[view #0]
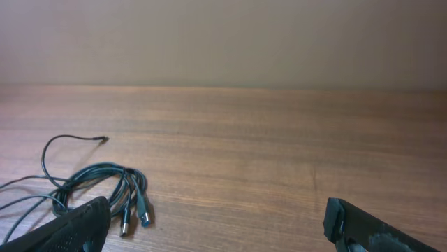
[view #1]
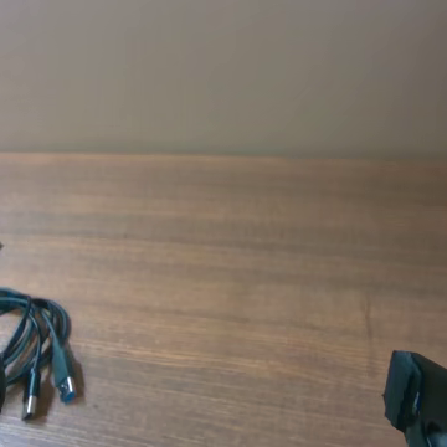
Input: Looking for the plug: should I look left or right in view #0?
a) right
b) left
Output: b
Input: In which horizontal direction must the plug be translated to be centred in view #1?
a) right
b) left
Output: a
